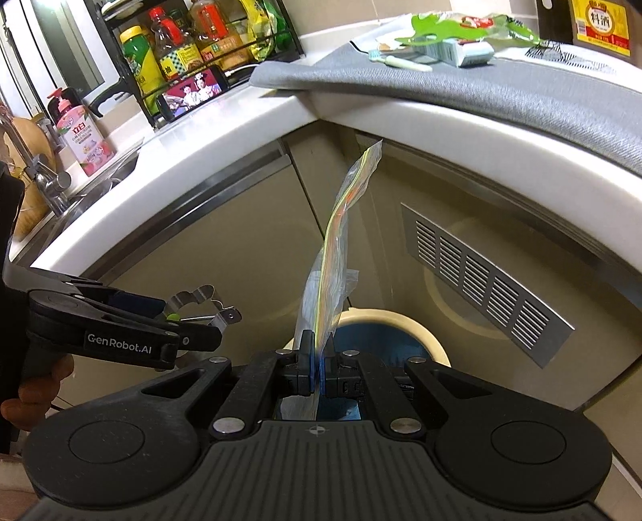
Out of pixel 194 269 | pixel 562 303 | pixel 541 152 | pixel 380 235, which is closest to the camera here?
pixel 541 152

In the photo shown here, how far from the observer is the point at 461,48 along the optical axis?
208 millimetres

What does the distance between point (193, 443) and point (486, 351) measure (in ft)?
1.213

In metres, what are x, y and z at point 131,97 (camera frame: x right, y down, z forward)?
(-0.526, -0.476, 0.615)

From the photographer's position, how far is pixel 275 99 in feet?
1.057

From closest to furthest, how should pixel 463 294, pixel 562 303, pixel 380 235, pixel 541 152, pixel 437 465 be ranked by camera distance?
1. pixel 437 465
2. pixel 541 152
3. pixel 562 303
4. pixel 463 294
5. pixel 380 235

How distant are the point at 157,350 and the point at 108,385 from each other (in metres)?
0.353

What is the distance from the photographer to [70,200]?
0.567 meters

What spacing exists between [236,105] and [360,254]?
1.022 feet

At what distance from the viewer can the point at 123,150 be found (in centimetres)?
62.6

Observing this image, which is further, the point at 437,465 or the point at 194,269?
the point at 194,269

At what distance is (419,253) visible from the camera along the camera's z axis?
0.355 meters

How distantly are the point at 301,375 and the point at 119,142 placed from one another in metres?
0.872

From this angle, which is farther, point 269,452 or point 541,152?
point 541,152

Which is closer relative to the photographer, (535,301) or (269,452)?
(269,452)

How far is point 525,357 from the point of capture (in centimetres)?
24.9

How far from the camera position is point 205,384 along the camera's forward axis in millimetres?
73

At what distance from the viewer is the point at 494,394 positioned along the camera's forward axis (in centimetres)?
6.3

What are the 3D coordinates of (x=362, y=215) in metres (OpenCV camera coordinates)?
(0.065, -0.081, 0.446)

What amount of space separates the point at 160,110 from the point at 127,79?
14.2 centimetres

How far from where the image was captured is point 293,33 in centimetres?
55.5

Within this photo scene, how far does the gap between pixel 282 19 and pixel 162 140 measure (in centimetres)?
42.8

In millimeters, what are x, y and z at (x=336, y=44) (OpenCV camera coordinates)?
(35, -473, 506)
